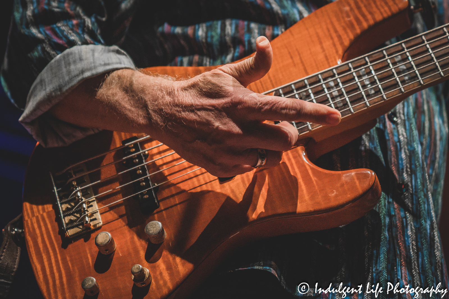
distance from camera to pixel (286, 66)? around 402 millimeters
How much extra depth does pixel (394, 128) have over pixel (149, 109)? around 103 millimeters
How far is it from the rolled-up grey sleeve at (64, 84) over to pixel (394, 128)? around 436 millimeters
